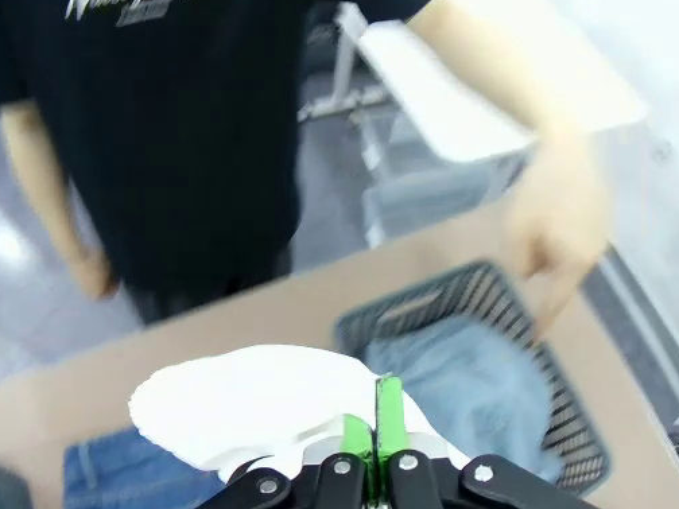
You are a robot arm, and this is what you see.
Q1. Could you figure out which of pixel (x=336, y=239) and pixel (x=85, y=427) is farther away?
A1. pixel (x=336, y=239)

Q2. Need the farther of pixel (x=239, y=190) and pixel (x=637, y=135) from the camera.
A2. pixel (x=637, y=135)

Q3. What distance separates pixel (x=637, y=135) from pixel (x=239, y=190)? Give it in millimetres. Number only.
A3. 1517

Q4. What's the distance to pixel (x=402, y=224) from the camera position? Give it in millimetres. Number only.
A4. 1710

